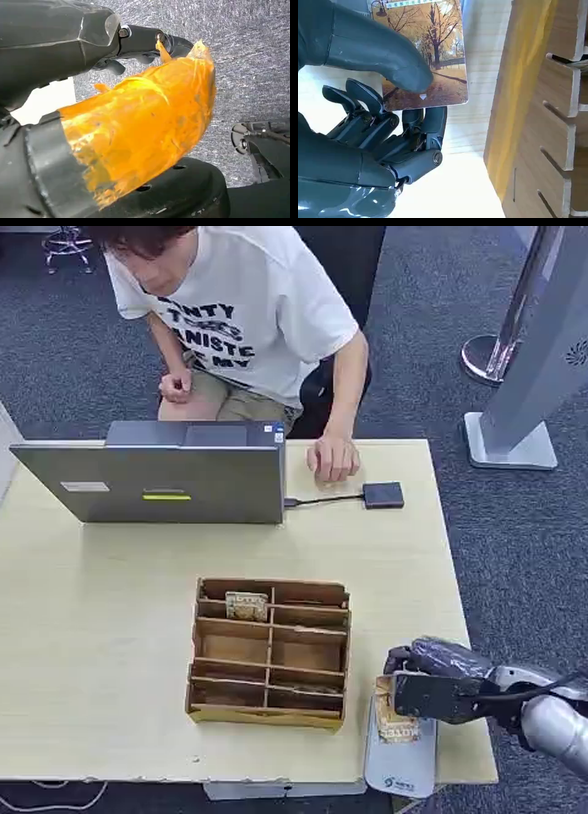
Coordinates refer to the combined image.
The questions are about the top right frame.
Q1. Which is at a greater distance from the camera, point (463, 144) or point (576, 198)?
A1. My answer is point (463, 144).

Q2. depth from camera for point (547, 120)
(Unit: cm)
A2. 11.5 cm or so.

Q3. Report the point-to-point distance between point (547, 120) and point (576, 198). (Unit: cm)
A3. About 4.5 cm, straight-line.

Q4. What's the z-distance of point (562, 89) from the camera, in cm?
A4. I'd estimate 10.2 cm.

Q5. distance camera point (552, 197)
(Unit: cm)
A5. 11.0 cm, roughly.

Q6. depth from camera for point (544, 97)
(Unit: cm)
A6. Looks like 11.7 cm.

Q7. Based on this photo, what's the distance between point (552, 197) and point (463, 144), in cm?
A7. They're about 11.4 cm apart.

